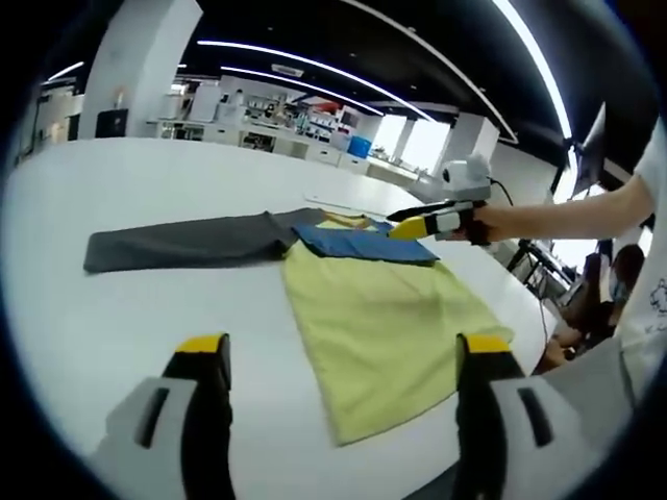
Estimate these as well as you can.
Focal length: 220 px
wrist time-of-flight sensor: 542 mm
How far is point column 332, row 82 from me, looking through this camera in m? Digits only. 5.306
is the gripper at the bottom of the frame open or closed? It's open.
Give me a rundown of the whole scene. A yellow-green, blue and dark grey garment is laid out on a large white table, with one sleeve stretched to the left. A person on the right is reaching over it with a hand-held gripper that has yellow-tipped jaws. Behind is a lab-like room with cluttered benches, a black ceiling and long strip lights.
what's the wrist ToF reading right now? 542 mm
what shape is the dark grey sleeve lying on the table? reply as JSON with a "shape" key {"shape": "long strip"}
